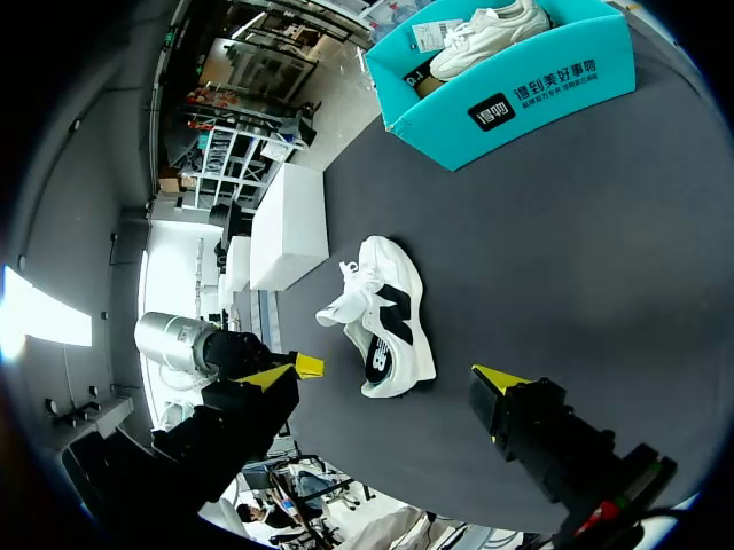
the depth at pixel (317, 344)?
From the lens, pixel (317, 344) is about 68.9 centimeters away.
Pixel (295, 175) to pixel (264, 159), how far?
The actual distance between pixel (295, 175) and pixel (264, 159) is close to 404.2 centimeters.
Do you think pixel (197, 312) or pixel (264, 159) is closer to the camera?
Of pixel (197, 312) and pixel (264, 159), the one in front from the camera's view is pixel (197, 312).
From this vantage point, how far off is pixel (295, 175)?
Pixel (295, 175) has a depth from the camera of 63.4 centimeters.
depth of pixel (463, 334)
From where the picture was taken, pixel (463, 334) is about 35.3 centimeters away.
